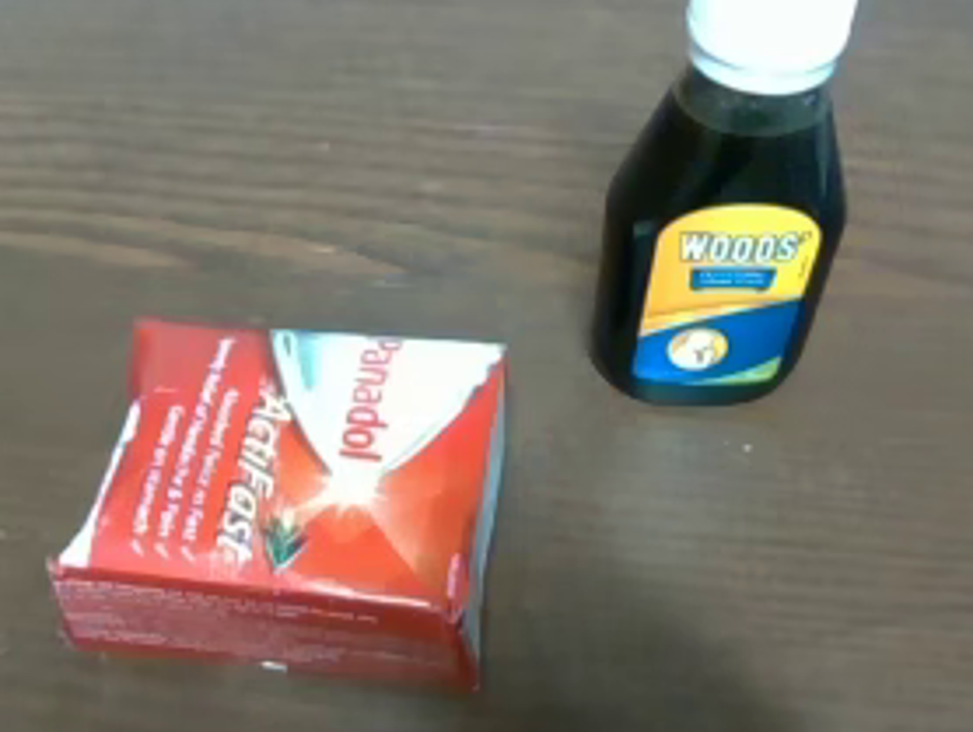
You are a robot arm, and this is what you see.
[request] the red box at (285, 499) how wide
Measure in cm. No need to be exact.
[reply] 8 centimetres
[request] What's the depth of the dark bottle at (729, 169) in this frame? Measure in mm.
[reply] 230 millimetres
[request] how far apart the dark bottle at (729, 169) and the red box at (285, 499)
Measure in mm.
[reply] 111 millimetres
